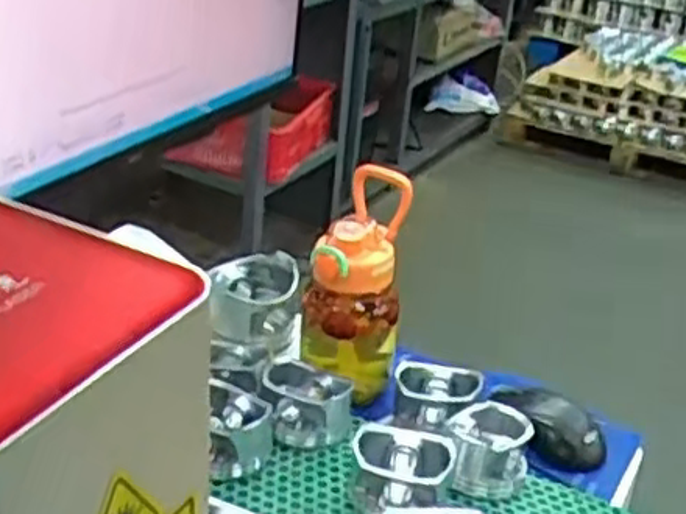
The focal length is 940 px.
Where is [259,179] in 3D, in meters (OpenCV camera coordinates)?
(-0.198, -0.183, 2.223)

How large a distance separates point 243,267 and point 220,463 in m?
0.274

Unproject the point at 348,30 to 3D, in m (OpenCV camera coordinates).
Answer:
(0.014, -0.581, 2.405)

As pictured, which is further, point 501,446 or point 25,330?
point 501,446

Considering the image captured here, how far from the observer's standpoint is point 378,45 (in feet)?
9.268

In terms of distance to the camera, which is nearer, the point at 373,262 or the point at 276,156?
the point at 373,262

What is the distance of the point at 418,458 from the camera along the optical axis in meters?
0.724

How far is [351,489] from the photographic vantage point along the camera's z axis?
717mm

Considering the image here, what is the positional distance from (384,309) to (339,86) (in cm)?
190.4

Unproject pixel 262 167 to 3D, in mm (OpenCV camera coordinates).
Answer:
(-187, -209, 2177)

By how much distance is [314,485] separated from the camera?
2.395 feet

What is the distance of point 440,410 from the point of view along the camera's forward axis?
816 mm

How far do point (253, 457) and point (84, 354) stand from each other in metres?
0.532

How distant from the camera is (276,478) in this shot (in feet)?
2.415

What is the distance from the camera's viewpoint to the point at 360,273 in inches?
31.93

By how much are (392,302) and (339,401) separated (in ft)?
0.396

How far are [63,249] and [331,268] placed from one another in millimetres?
545

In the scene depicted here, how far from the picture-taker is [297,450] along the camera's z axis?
766 millimetres

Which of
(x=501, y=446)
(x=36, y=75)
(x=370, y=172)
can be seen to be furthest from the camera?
(x=36, y=75)

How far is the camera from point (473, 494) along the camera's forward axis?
0.733m

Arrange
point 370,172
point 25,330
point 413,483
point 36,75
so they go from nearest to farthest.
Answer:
point 25,330
point 413,483
point 370,172
point 36,75

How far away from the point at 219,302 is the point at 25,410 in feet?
2.196

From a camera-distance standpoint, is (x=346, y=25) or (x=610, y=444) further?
(x=346, y=25)
